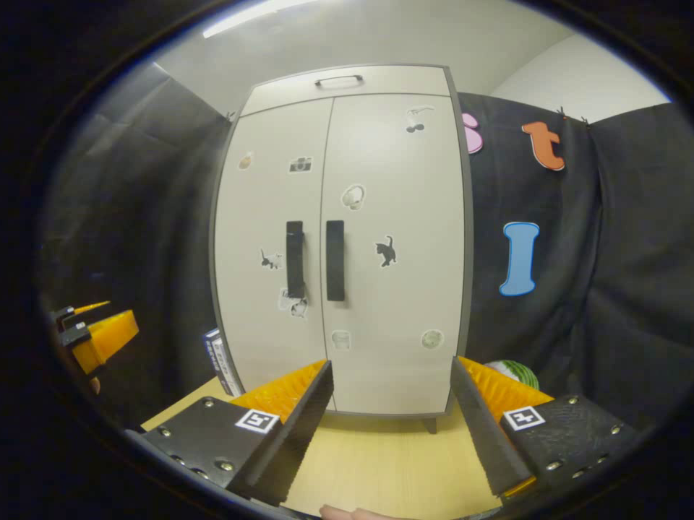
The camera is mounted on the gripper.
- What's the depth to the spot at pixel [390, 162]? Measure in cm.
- Approximately 39.1 cm.
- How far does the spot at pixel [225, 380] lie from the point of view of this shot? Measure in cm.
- The spot at pixel [225, 380] sits about 62.1 cm away.
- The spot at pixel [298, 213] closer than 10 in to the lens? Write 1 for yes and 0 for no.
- 0
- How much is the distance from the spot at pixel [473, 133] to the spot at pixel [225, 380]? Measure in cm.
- Estimated: 135.2 cm.
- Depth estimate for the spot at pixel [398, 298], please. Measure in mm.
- 409 mm from the camera.
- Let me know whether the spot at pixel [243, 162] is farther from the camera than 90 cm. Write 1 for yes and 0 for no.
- 0
